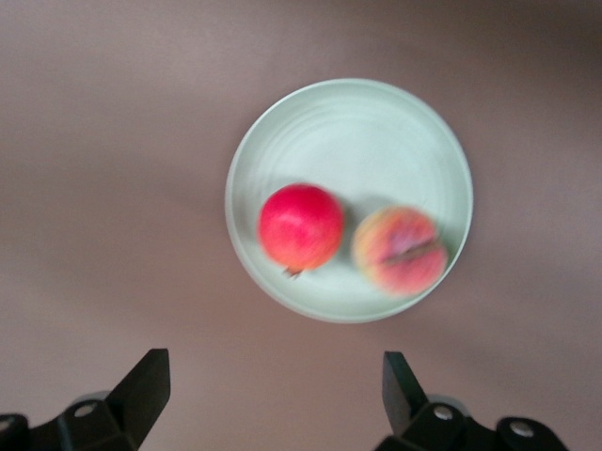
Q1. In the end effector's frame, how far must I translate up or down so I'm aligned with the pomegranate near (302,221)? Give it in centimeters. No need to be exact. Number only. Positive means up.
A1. +5

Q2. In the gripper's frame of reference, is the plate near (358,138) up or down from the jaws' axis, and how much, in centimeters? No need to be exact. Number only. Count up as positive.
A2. +12

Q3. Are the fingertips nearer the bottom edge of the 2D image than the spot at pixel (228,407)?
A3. no

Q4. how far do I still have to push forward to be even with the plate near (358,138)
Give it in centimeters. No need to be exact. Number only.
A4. 19

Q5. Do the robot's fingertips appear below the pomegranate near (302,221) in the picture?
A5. yes

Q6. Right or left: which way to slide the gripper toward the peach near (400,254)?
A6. right

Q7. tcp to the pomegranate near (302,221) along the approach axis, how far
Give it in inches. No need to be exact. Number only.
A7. 5

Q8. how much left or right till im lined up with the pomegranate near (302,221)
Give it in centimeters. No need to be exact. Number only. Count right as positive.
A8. +1

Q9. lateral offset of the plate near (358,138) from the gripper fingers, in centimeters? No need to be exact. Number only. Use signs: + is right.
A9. +6

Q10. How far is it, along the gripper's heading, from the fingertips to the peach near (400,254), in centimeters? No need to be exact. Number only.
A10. 13

